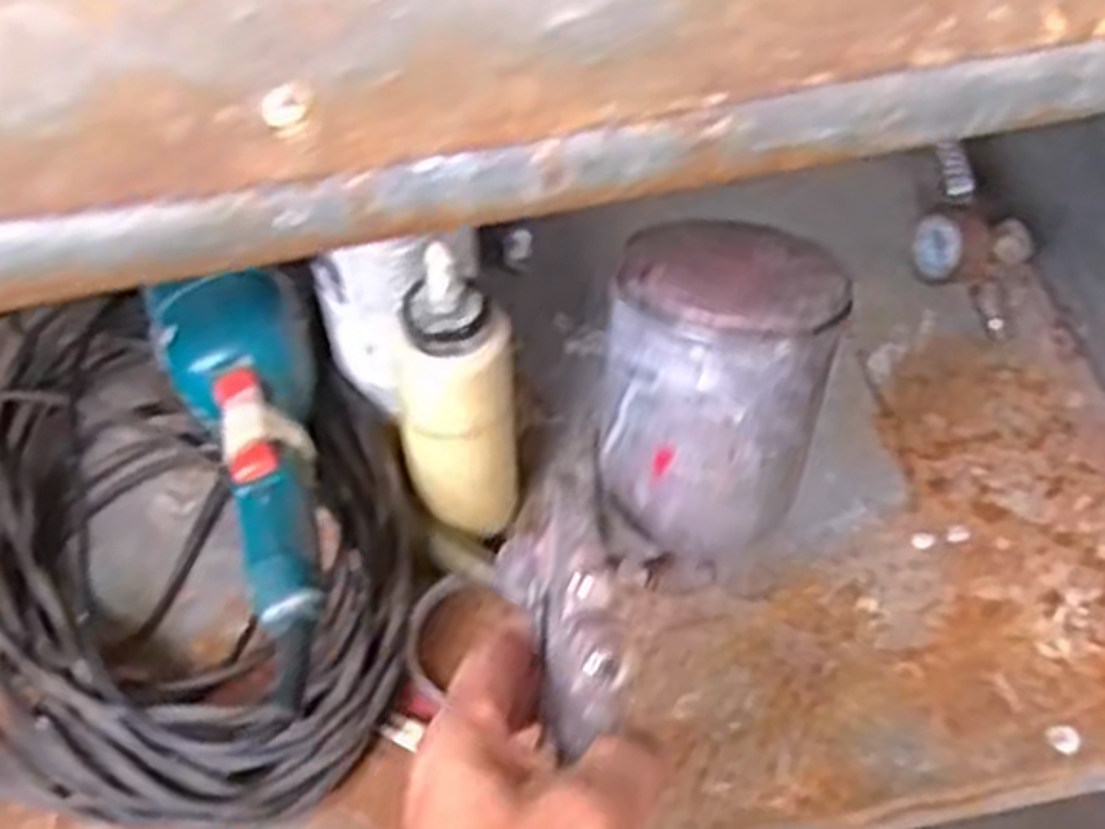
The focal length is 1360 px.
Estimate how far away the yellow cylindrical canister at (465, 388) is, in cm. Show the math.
Edge pixels: (446, 236), (458, 532)
True span ≈ 13.6 cm
Span in pixels = sqrt((458 - 446)^2 + (532 - 236)^2) = 296 px
Distance = focal length * true span / span in pixels = 1360 * 13.6 / 296 = 62.5 cm
